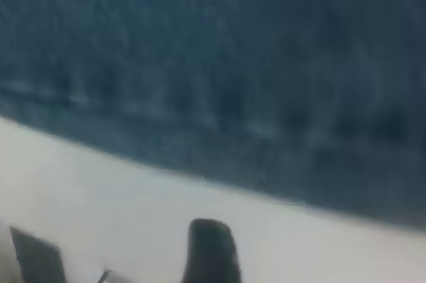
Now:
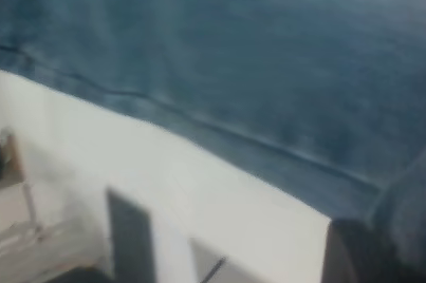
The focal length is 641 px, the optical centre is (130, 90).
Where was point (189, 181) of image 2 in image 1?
[16, 173]
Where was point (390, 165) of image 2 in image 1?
[160, 111]
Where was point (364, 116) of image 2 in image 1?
[130, 68]
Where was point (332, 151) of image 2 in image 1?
[114, 110]
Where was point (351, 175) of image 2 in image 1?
[134, 130]
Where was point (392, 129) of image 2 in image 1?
[154, 74]
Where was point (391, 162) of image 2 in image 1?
[161, 108]
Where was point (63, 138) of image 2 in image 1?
out of view
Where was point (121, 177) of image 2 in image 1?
out of view
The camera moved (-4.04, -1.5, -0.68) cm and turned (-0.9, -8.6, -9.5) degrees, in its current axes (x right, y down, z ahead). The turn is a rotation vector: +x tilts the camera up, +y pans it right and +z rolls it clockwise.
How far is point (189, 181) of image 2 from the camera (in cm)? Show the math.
In image 1: (16, 173)
Lens distortion: small
Corrected for the turn = (16, 173) rotated by (0.9, 8.6, 9.5) degrees = (102, 150)
Disparity in x = 102 − 189 = -87 px
Pixels from centre = 102 − 130 = -28 px
Depth = (focal length × move right − pixels from centre × move ahead) / disparity = (641 × (-4.04) − (-28) × (-0.68)) / (-87) = (-2589.64 − 19.04) / (-87) = -2608.68 / (-87) = 30.0 cm
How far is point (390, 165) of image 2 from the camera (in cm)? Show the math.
In image 1: (160, 111)
Lens distortion: small
Corrected for the turn = (160, 111) rotated by (0.9, 8.6, 9.5) degrees = (254, 114)
Disparity in x = 254 − 390 = -136 px
Pixels from centre = 254 − 130 = 124 px
Depth = (focal length × move right − pixels from centre × move ahead) / disparity = (641 × (-4.04) − 124 × (-0.68)) / (-136) = (-2589.64 − (-84.32)) / (-136) = -2505.32 / (-136) = 18.4 cm
